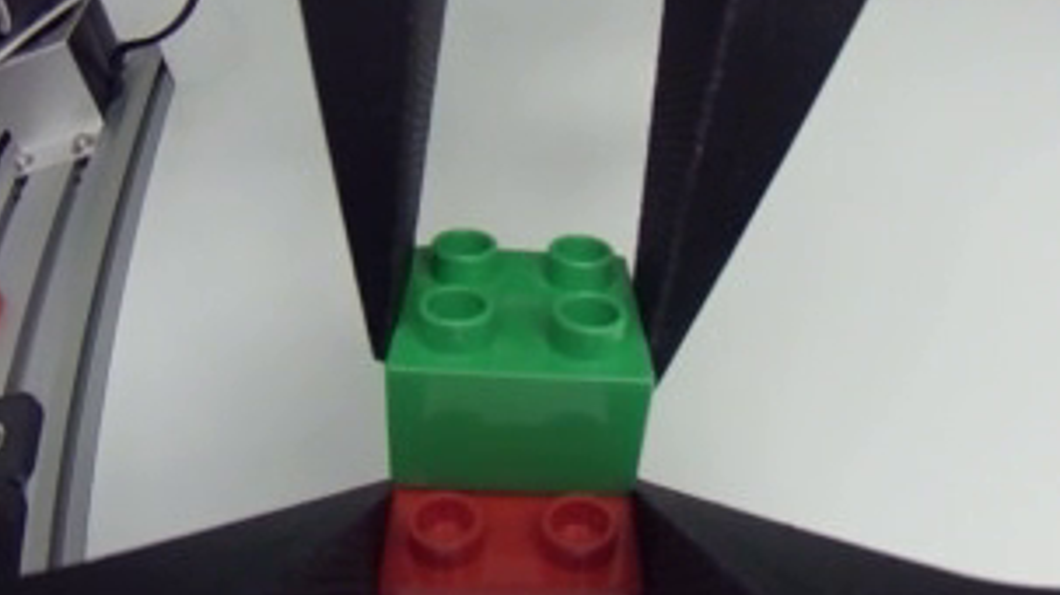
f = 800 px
[INFO] the small green brick at x=519, y=376 - width: 3.3 centimeters.
